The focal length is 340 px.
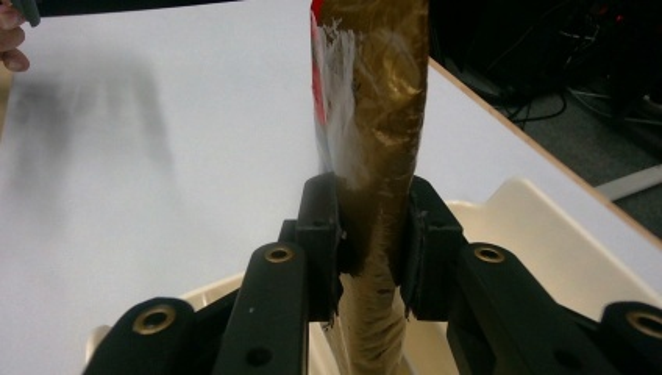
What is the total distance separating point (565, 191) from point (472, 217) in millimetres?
162

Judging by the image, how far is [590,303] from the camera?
0.176m

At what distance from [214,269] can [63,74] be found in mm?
346

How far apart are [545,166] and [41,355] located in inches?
17.56

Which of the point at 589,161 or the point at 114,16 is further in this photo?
the point at 589,161

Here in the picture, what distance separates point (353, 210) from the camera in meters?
0.081

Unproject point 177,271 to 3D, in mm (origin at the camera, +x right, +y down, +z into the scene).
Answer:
(-112, 61, 249)

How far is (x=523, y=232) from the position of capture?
0.679 feet

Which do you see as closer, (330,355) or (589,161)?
(330,355)

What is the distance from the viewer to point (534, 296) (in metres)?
0.060

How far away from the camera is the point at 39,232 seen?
263mm

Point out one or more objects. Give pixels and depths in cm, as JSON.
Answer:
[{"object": "brown foil packet", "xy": [378, 117], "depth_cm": 6.4}]

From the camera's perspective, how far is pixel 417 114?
2.42 inches

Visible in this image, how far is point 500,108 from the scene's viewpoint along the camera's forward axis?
1.541m

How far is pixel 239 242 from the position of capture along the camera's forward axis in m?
0.268

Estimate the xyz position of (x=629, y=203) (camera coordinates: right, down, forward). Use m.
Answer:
(1.073, 0.055, 1.201)

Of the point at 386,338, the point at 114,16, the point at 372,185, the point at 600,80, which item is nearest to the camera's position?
the point at 372,185

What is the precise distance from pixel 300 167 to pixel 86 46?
1.208ft
